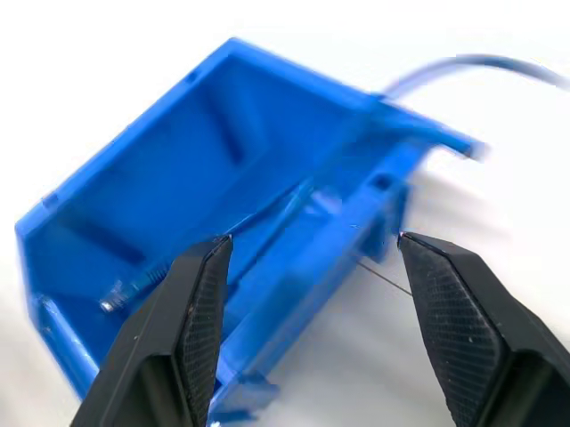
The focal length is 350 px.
1. Which is the far one, the spot at (x=111, y=255) or the spot at (x=89, y=192)?
The spot at (x=111, y=255).
2. is the spot at (x=483, y=211) nearer to camera compared to the spot at (x=126, y=339)
Nope.
3. Give me the range from the camera to the spot at (x=508, y=402).
6.1 cm.
4. Which one is more in the foreground, the spot at (x=95, y=302) or the spot at (x=413, y=261)?
The spot at (x=413, y=261).
5. Measure the spot at (x=413, y=261) to the spot at (x=126, y=339), straight line.
7.2 cm.
